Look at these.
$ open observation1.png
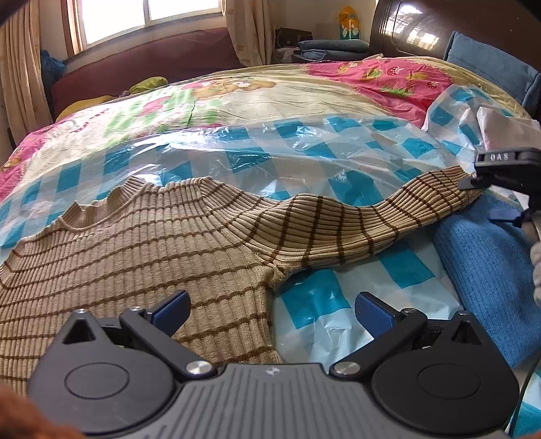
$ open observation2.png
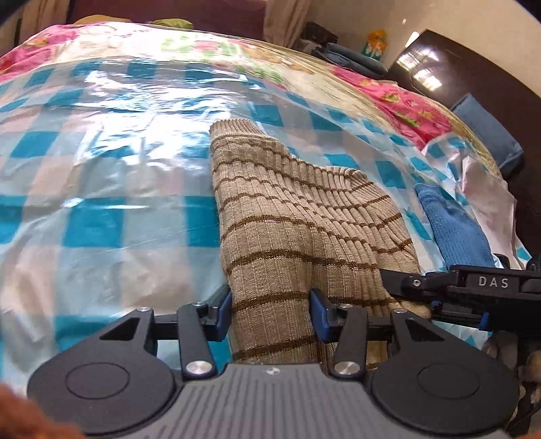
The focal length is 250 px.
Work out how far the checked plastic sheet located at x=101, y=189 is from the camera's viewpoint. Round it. 20 centimeters
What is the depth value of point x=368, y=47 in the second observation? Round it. 137 centimeters
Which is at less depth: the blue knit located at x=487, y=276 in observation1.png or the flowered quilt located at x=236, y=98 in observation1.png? The blue knit
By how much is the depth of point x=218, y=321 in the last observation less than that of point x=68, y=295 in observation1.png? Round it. 10 centimeters
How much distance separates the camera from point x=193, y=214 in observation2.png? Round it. 22 centimeters
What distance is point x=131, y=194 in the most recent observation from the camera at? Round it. 21 centimeters
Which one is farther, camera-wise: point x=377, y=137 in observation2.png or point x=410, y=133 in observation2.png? Point x=410, y=133 in observation2.png
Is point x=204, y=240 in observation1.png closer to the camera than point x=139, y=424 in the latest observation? No
